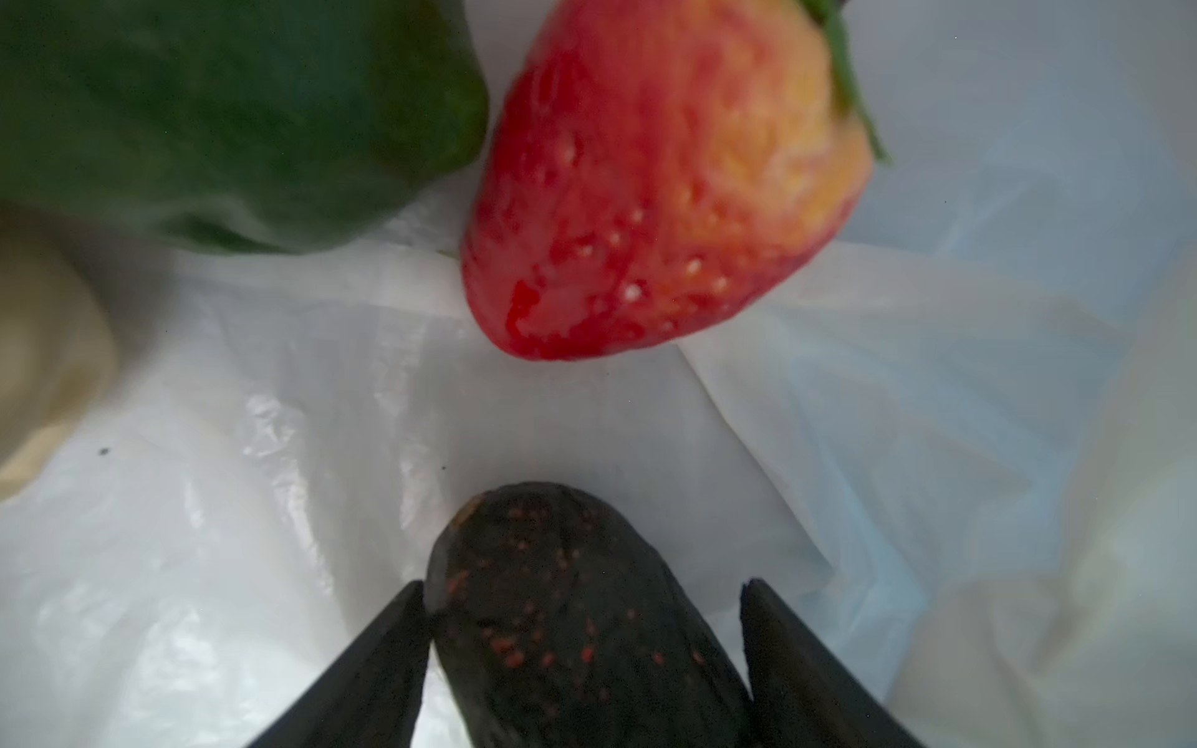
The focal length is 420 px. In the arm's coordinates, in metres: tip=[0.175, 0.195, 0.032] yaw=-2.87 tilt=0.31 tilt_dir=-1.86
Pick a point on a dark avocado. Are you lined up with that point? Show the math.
Dark avocado: pixel (570, 647)
Spot straight below the gripper: (581, 601)
Error right in the image ≈ -0.006 m
Error up in the image ≈ 0.010 m (measured in the arm's xy plane; from this camera angle, the point appears below the landing spot)
Image right, in the arm's axes = (cos(yaw), sin(yaw)) = (cos(-2.87), sin(-2.87)) = (-0.963, -0.268)
Image up, in the arm's axes = (-sin(yaw), cos(yaw)) = (0.268, -0.963)
Move = error right * image right + error up * image up = -0.006 * (-0.963, -0.268) + 0.010 * (0.268, -0.963) = (0.008, -0.008) m
Goal = tip + move = (0.175, 0.195) + (0.008, -0.008) = (0.183, 0.187) m
Length of the move = sqrt(0.008^2 + (-0.008)^2) = 0.011 m
Lined up (within 0.02 m)? 0.011 < 0.02, so yes
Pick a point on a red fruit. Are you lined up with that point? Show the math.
Red fruit: pixel (661, 180)
Spot straight below the gripper: (581, 601)
Error right in the image ≈ 0.006 m
Error up in the image ≈ 0.079 m
Image right, in the arm's axes = (cos(yaw), sin(yaw)) = (cos(-2.87), sin(-2.87)) = (-0.963, -0.268)
Image up, in the arm's axes = (-sin(yaw), cos(yaw)) = (0.268, -0.963)
Move = error right * image right + error up * image up = 0.006 * (-0.963, -0.268) + 0.079 * (0.268, -0.963) = (0.015, -0.078) m
Goal = tip + move = (0.175, 0.195) + (0.015, -0.078) = (0.190, 0.117) m
Length of the move = sqrt(0.015^2 + (-0.078)^2) = 0.079 m
Lined up (within 0.02 m)? 0.079 >= 0.02, so no
